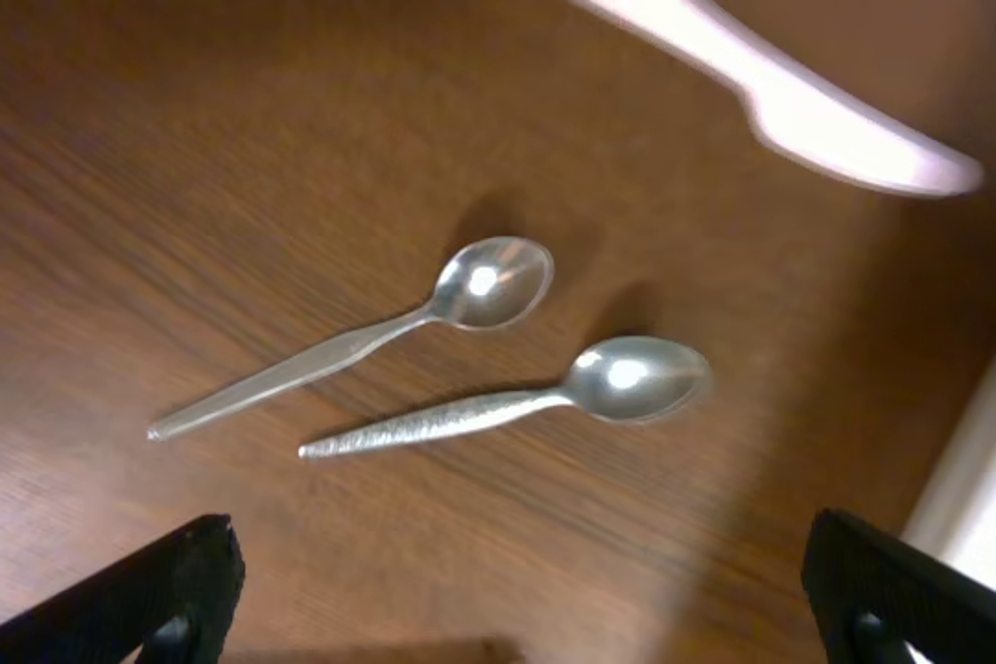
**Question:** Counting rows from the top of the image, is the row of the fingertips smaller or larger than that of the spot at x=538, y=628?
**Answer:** The row number is smaller for the fingertips.

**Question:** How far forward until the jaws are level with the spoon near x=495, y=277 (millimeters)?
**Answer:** The spoon near x=495, y=277: 109 millimeters.

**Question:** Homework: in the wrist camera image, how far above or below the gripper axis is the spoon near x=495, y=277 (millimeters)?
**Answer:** 4 millimeters up in the wrist view.

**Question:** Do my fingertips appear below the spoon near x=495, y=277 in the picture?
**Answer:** Yes.

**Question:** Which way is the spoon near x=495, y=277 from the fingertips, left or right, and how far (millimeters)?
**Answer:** 10 millimeters to the left.

